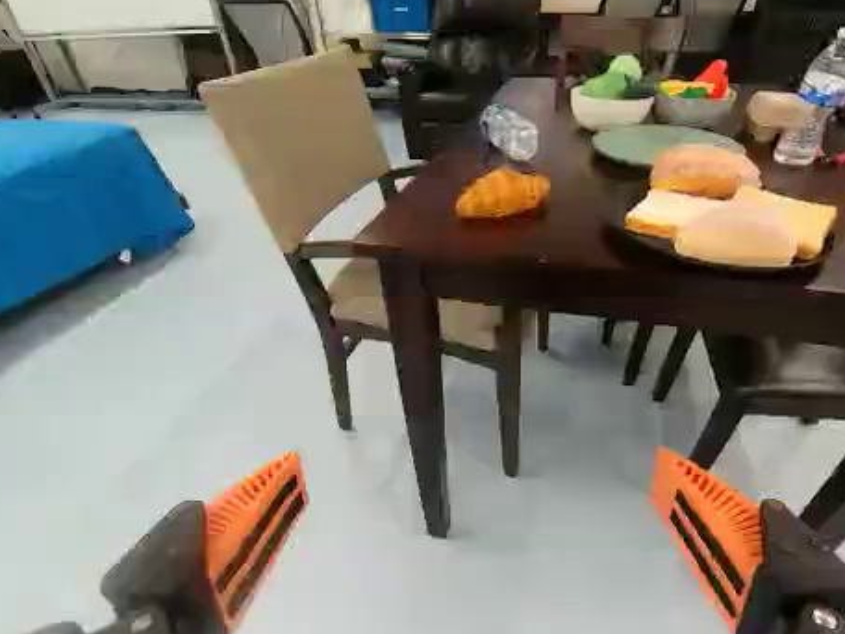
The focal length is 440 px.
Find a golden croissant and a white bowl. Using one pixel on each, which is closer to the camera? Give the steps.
Golden croissant: at (504, 193), depth ≈ 56.1 cm
White bowl: at (595, 114), depth ≈ 85.8 cm
Compare the depths: 56.1 < 85.8
Closer: golden croissant
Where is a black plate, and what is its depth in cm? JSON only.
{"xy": [640, 245], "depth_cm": 51.4}
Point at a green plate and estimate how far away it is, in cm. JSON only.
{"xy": [636, 143], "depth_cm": 80.4}
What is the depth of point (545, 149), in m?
0.802
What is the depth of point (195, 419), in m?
1.276
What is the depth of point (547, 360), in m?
1.423
